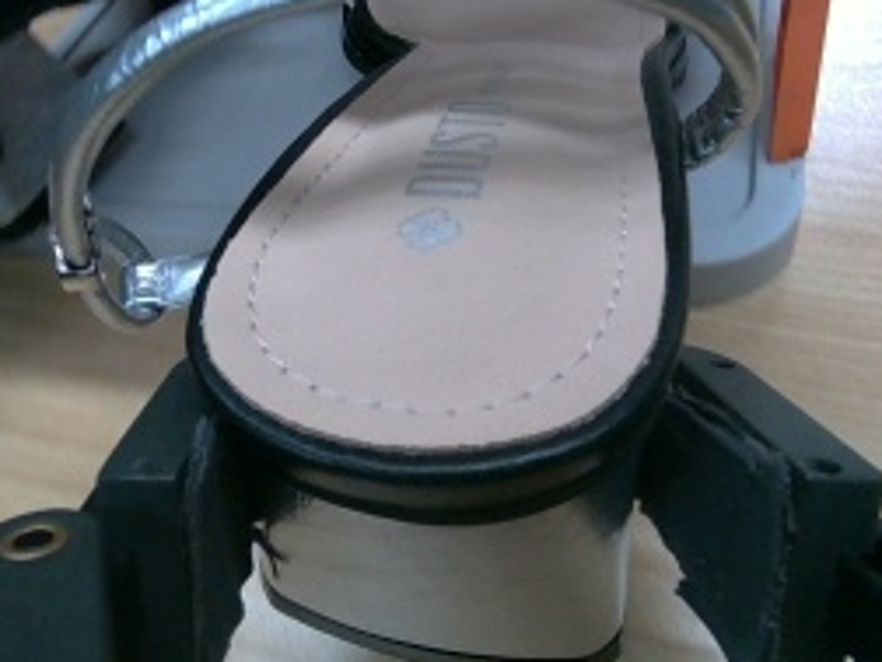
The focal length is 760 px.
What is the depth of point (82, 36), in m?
0.265
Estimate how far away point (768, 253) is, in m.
0.147
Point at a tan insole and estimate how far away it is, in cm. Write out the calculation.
Pixel: (435, 288)
Edge pixels: (234, 244), (664, 231)
Span in pixels = sqrt((664 - 234)^2 + (244 - 231)^2) = 430 px
Real span: about 4.9 cm
Distance = focal length * real span / span in pixels = 760 * 4.9 / 430 = 8.7 cm
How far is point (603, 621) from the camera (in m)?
0.091
